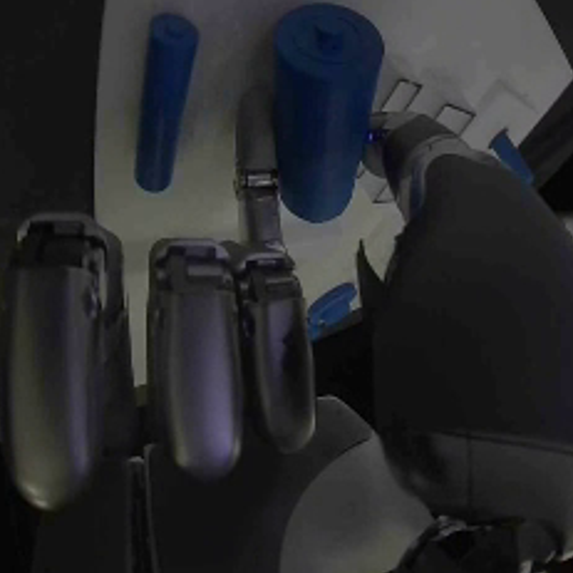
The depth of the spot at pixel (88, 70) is 8 cm.
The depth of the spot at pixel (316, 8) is 9 cm.
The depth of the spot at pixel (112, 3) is 7 cm.
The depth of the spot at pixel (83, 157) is 11 cm.
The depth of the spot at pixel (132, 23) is 8 cm.
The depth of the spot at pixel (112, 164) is 11 cm.
